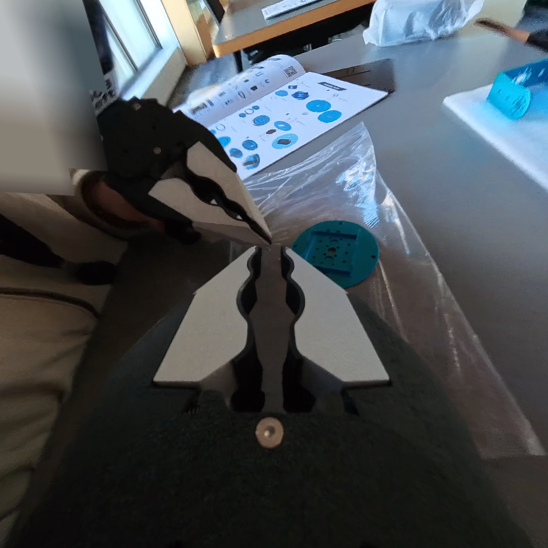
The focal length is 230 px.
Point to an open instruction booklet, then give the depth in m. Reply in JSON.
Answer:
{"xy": [281, 112], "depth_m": 0.396}

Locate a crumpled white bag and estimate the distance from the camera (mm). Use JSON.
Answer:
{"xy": [415, 20], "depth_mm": 397}

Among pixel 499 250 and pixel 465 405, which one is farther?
pixel 499 250

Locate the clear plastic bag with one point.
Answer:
(341, 183)

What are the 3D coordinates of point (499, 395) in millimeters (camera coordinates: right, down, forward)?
(129, 69, 132)

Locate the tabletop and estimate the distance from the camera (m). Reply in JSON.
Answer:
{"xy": [444, 192], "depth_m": 0.220}

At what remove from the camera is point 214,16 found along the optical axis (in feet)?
3.563

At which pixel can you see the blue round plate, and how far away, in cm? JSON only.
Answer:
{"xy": [335, 255], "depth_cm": 21.1}

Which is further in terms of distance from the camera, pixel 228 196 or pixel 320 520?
pixel 228 196

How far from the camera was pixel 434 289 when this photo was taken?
0.569 ft

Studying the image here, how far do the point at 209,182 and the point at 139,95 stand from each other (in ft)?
10.943

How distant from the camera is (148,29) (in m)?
3.394

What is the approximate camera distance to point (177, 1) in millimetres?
3257

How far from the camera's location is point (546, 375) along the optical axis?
13.1 centimetres

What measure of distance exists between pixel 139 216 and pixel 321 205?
192 mm

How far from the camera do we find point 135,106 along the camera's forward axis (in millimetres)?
185

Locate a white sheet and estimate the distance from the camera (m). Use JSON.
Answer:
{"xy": [489, 124], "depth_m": 0.250}

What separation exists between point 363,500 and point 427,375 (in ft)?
0.126

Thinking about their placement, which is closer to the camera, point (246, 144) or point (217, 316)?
point (217, 316)

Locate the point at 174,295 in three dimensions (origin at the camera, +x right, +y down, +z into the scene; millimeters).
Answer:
(-103, 22, 237)

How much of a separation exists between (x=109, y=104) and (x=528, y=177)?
1.173 feet

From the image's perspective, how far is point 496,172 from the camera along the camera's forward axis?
217 millimetres

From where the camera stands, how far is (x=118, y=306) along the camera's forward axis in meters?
0.250
